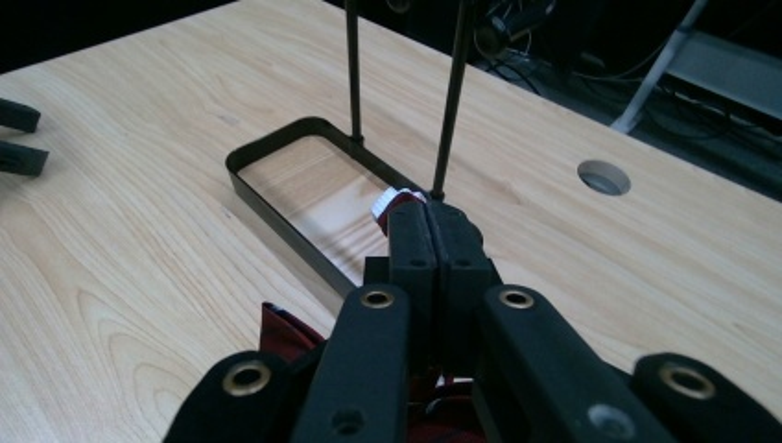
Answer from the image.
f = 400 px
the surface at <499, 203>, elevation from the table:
0.0 cm
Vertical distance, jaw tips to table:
15.8 cm
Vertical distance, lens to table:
24.7 cm
